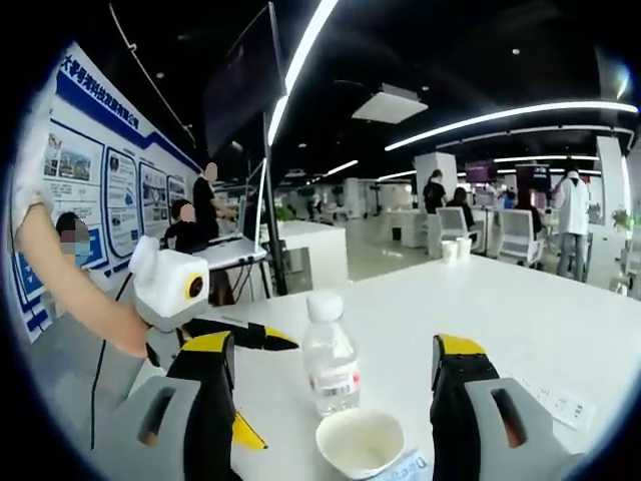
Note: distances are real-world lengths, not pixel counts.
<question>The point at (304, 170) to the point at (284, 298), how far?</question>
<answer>4.82 metres</answer>
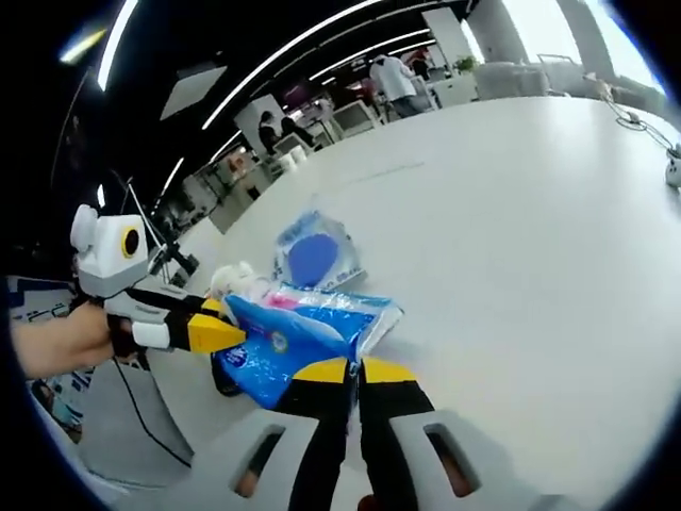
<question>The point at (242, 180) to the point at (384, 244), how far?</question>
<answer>5.15 metres</answer>
